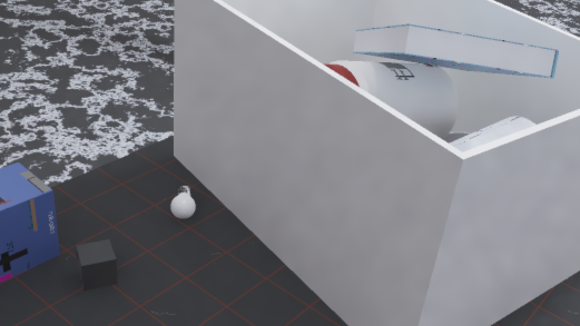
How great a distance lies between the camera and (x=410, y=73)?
0.665 meters

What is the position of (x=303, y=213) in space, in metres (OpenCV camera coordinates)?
(0.013, 0.046, 0.632)

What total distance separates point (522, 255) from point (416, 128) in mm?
195

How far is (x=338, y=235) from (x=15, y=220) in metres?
0.282

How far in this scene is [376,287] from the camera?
0.570 m

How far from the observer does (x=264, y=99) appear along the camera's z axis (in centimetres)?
63.6

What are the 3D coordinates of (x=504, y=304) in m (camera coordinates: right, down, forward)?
(0.201, 0.133, 0.630)

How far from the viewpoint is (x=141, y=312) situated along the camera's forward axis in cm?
61.2

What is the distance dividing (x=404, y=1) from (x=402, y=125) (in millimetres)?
412

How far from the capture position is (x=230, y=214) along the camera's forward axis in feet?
2.442

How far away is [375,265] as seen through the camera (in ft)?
1.847

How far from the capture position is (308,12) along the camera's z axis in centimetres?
84.0

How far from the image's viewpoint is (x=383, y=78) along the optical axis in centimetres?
63.6

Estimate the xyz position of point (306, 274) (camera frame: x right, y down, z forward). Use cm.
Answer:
(1.6, 10.7, 65.5)

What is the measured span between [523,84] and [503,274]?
0.251 meters

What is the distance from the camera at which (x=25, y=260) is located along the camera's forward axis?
2.088 ft
